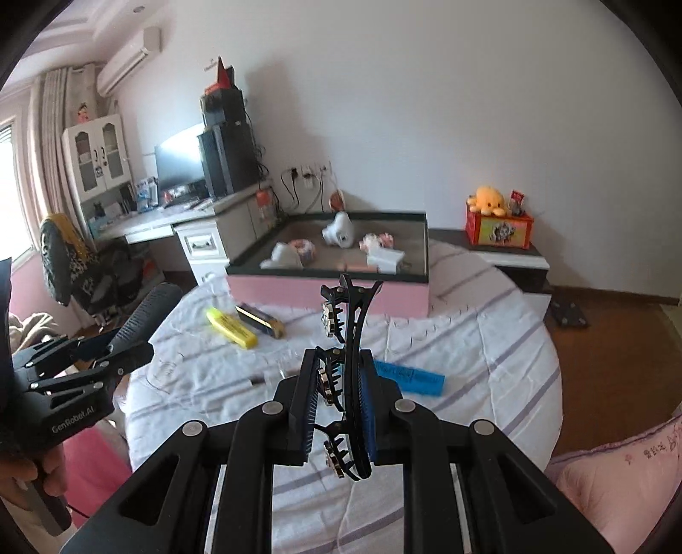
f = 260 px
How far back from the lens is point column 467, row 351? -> Approximately 242 mm.
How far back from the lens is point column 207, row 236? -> Approximately 1076 mm.
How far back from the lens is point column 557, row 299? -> Approximately 1211 mm.
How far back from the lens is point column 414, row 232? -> Approximately 471 mm.
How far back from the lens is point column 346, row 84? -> Approximately 1016 mm.
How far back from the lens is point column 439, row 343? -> Approximately 261 mm.
